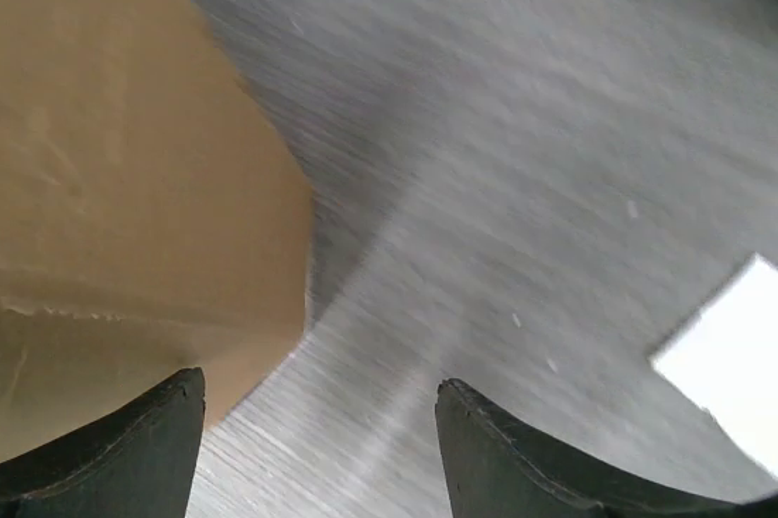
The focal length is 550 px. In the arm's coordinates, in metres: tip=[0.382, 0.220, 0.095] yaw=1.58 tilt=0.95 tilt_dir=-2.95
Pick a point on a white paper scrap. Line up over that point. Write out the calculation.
White paper scrap: at (719, 360)
Going straight down, the gripper lands at: (368, 372)
Offset right in the image ~ 0.124 m
Offset up in the image ~ 0.007 m
Image right, in the arm's axes = (cos(yaw), sin(yaw)) = (cos(1.58), sin(1.58)) = (-0.009, 1.000)
Image up, in the arm's axes = (-sin(yaw), cos(yaw)) = (-1.000, -0.009)
Move = offset right * image right + offset up * image up = 0.124 * (-0.009, 1.000) + 0.007 * (-1.000, -0.009) = (-0.008, 0.124) m
Goal = tip + move = (0.382, 0.220) + (-0.008, 0.124) = (0.374, 0.344) m
Distance to move = sqrt((-0.008)**2 + 0.124**2) = 0.124 m
Already lined up (within 0.02 m)? 0.124 >= 0.02, so no
